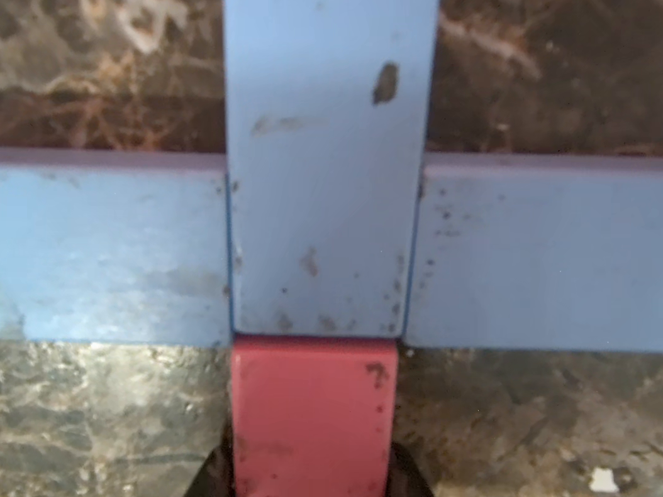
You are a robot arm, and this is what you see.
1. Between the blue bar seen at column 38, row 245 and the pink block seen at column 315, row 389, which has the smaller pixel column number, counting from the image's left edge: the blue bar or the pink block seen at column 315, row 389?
the blue bar
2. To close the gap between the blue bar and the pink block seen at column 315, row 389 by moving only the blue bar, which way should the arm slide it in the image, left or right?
right
